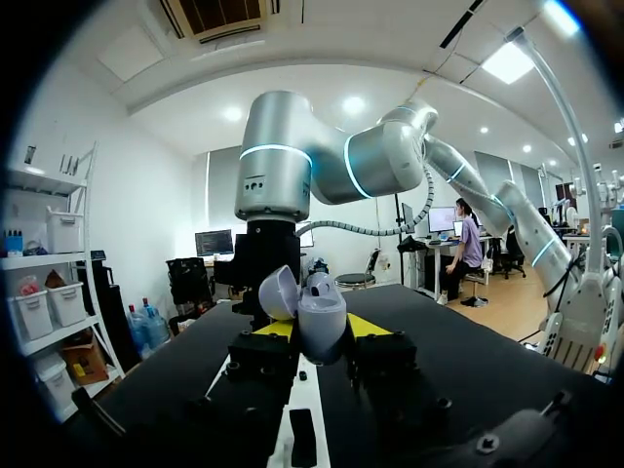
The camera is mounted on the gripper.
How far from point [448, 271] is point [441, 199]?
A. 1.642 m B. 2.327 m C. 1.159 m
A. 1.642 m
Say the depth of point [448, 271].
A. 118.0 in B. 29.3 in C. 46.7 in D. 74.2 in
D. 74.2 in
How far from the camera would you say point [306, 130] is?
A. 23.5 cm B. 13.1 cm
A. 23.5 cm
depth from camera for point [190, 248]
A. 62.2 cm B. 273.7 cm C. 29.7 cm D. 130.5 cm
B. 273.7 cm
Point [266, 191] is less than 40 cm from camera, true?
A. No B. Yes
B. Yes
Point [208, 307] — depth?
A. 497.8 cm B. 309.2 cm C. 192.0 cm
C. 192.0 cm
